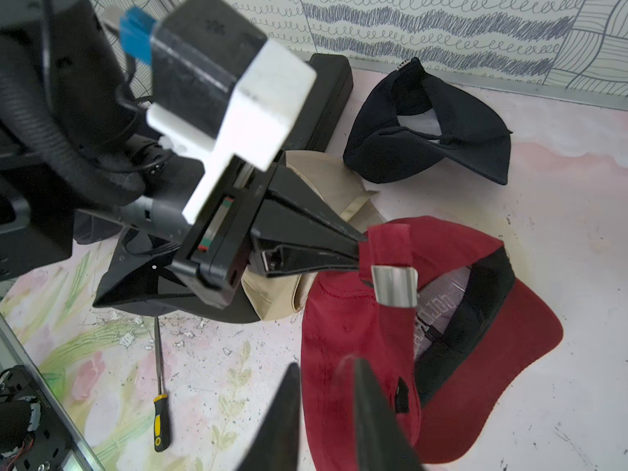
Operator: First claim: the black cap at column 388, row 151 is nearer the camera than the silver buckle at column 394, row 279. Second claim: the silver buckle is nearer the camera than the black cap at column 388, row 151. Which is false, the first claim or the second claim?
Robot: The first claim
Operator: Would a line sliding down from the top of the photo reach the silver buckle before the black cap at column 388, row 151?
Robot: No
